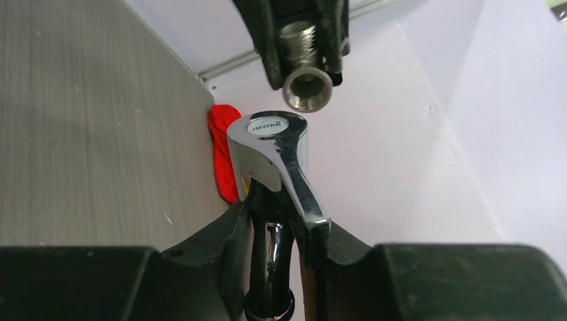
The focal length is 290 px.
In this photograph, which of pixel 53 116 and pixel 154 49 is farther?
pixel 154 49

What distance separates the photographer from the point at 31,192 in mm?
269

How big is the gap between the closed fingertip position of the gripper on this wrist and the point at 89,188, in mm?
284

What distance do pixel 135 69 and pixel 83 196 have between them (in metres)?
0.288

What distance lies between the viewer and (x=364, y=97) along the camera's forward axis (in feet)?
2.630

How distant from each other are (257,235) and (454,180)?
73.0 centimetres

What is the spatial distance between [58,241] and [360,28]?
88.4 cm

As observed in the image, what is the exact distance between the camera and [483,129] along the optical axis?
710 mm

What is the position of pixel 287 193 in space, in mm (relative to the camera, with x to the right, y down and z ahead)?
(2, 9, 89)

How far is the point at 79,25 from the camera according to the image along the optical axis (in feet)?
1.361

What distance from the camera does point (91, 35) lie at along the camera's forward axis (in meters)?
0.434

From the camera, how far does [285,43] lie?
145mm

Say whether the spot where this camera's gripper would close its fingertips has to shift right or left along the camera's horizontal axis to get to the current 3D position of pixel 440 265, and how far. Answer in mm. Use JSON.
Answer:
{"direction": "right", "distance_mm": 21}

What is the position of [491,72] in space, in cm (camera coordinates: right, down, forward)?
(54.7, -23.7, 74.0)

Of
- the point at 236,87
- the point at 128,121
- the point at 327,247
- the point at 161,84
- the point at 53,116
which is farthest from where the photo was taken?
the point at 236,87

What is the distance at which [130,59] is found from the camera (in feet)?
1.674

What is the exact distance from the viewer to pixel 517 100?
70.8 centimetres

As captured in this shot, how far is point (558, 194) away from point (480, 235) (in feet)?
0.625

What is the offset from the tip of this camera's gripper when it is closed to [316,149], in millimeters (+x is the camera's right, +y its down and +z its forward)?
(103, -58, 645)

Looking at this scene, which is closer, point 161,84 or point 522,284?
point 522,284

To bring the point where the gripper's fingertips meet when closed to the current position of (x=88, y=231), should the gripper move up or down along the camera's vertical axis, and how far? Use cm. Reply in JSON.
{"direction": "down", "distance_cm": 5.5}

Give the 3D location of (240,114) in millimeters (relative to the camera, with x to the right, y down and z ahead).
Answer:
(-114, -143, 837)

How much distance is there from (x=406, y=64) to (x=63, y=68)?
2.554 feet

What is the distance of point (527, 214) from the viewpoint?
0.642 meters

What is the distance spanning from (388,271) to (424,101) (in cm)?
83.5

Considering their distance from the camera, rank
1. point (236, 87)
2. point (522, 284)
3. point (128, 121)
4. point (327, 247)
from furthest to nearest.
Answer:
point (236, 87) → point (128, 121) → point (327, 247) → point (522, 284)

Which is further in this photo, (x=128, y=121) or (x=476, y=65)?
(x=476, y=65)
